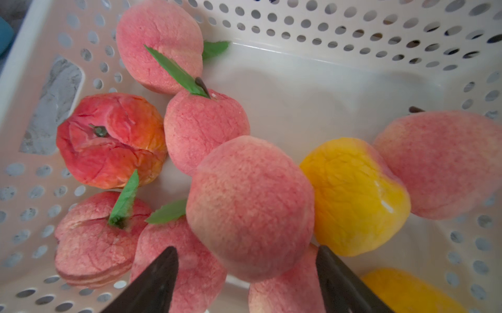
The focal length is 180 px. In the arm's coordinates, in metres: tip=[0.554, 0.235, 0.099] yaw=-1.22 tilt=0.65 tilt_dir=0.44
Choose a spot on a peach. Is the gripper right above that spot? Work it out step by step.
Peach: pixel (102, 158)
Where the gripper would land: (248, 255)
Gap right in the picture: about -0.098 m
Gap up in the picture: about 0.051 m
Picture right, in the arm's axes = (cos(yaw), sin(yaw)) = (cos(-1.22), sin(-1.22)) = (0.344, -0.939)
Picture up, in the arm's axes = (-sin(yaw), cos(yaw)) = (0.939, 0.344)
Move = gap right * picture right + gap up * picture up = -0.098 * (0.344, -0.939) + 0.051 * (0.939, 0.344) = (0.014, 0.110) m
Target = tip + move = (0.554, 0.235) + (0.014, 0.110) = (0.568, 0.345) m
Distance to move = sqrt(0.014^2 + 0.110^2) = 0.111 m
Lined up (within 0.02 m)? 0.111 >= 0.02, so no
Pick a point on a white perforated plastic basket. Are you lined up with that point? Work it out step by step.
White perforated plastic basket: pixel (326, 67)
Where the gripper would land: (248, 255)
Gap right in the picture: about 0.074 m
Gap up in the picture: about 0.146 m
Picture right, in the arm's axes = (cos(yaw), sin(yaw)) = (cos(-1.22), sin(-1.22)) = (0.344, -0.939)
Picture up, in the arm's axes = (-sin(yaw), cos(yaw)) = (0.939, 0.344)
Move = gap right * picture right + gap up * picture up = 0.074 * (0.344, -0.939) + 0.146 * (0.939, 0.344) = (0.163, -0.019) m
Target = tip + move = (0.554, 0.235) + (0.163, -0.019) = (0.717, 0.216) m
Distance to move = sqrt(0.163^2 + (-0.019)^2) = 0.164 m
Lined up (within 0.02 m)? 0.164 >= 0.02, so no
